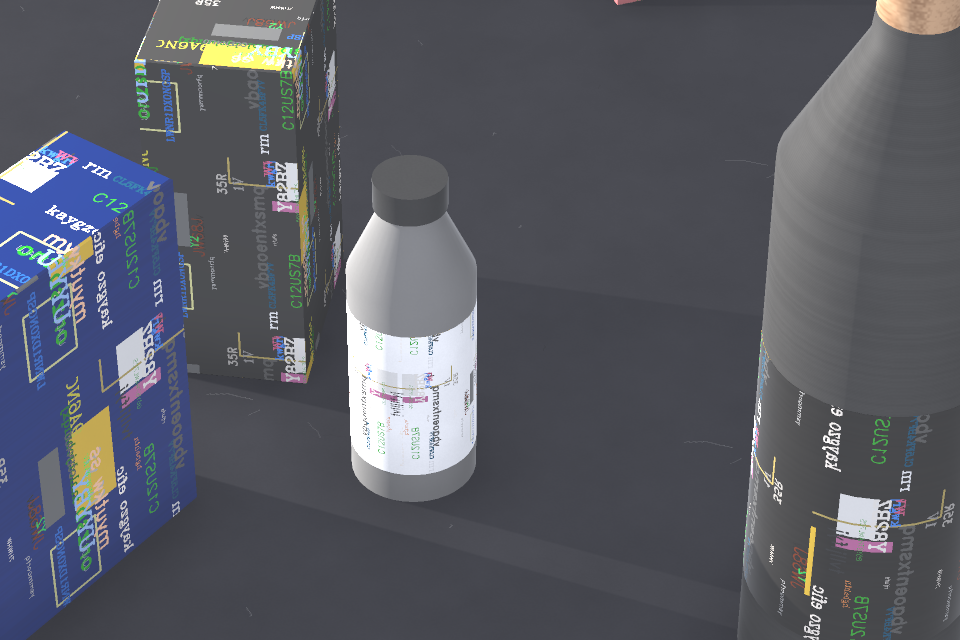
Input: Looking at this photo, is the point at 124,18 farther from the camera than the point at 208,351? Yes or no?
Output: Yes.
Input: Looking at this photo, what's the depth of the point at 656,47, in cm?
Output: 149cm.
Input: How far off is the bottle at 412,338 from the box at 248,175, in cm?
Output: 11cm.
Input: Please determine how far apart the point at 124,18 and the point at 656,47 are. (Unit: cm)
Output: 27cm.
Input: Can you tell how far the bottle at 412,338 is from the camera, in cm?
Output: 117cm.
Input: Estimate the distance from the camera to the box at 248,175. (Unit: cm)
Output: 122cm.
Input: The point at 202,338 — depth, in cm?
Output: 128cm.
